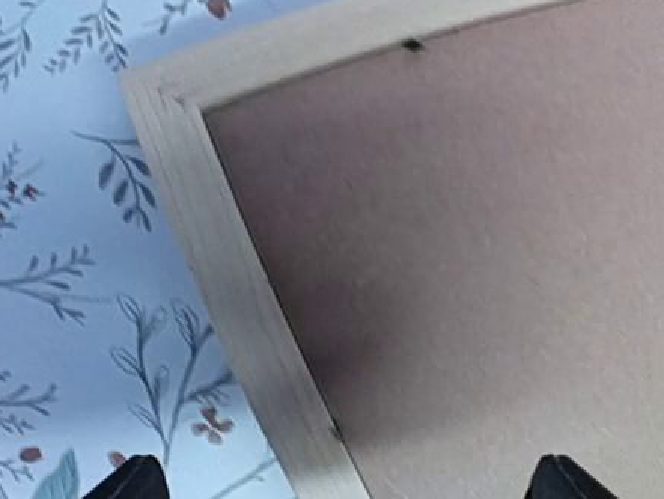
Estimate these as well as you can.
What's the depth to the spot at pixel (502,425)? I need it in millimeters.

The depth is 150 millimeters.

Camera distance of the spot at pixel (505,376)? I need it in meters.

Maybe 0.152 meters.

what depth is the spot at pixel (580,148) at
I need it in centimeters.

16.0 centimeters or so.

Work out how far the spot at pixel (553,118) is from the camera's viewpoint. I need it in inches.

6.2 inches from the camera.

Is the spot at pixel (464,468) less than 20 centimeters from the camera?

Yes

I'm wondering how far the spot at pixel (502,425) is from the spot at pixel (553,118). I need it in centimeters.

My estimate is 10.3 centimeters.

